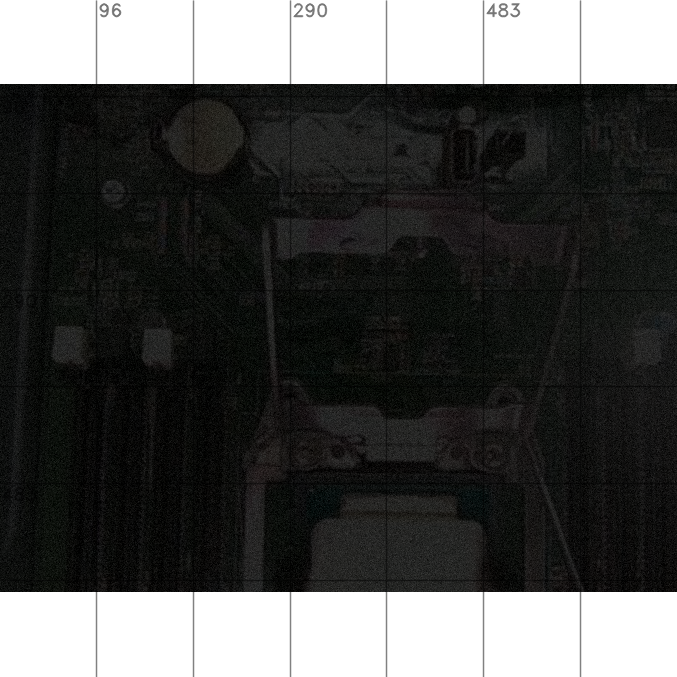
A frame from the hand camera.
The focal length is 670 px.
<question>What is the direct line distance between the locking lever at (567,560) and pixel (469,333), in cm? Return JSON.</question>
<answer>{"result_cm": 5.9}</answer>
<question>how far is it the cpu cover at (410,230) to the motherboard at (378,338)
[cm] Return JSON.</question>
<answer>{"result_cm": 2.9}</answer>
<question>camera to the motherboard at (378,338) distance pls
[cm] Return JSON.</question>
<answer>{"result_cm": 17.4}</answer>
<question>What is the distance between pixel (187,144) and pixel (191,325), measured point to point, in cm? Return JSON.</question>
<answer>{"result_cm": 4.6}</answer>
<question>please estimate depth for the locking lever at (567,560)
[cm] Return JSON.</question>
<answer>{"result_cm": 15.2}</answer>
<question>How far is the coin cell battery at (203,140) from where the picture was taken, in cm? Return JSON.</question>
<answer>{"result_cm": 17.0}</answer>
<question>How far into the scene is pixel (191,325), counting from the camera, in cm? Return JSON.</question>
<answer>{"result_cm": 17.3}</answer>
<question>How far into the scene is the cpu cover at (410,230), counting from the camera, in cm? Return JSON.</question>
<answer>{"result_cm": 16.9}</answer>
